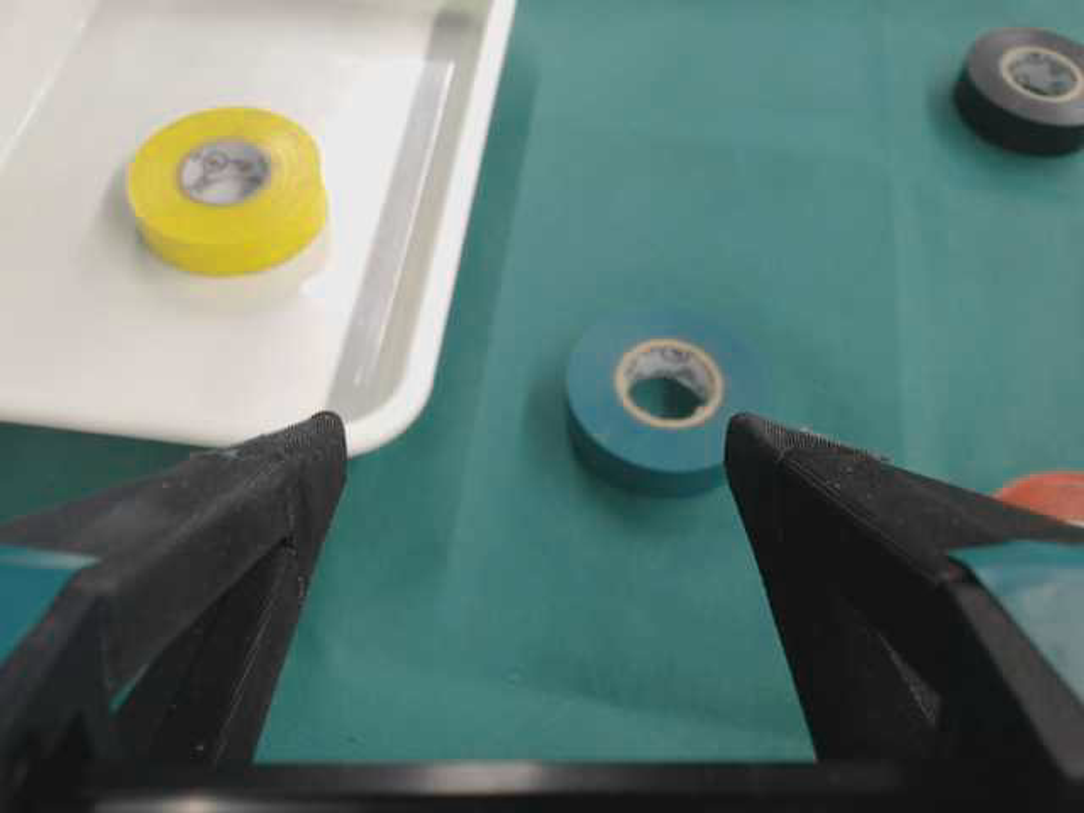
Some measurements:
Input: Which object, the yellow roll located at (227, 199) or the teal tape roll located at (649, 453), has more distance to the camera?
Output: the yellow roll
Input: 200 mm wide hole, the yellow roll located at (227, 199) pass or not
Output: yes
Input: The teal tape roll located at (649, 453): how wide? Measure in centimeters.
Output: 6.8 cm
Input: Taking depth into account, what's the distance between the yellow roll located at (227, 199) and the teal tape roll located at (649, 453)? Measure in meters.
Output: 0.193 m
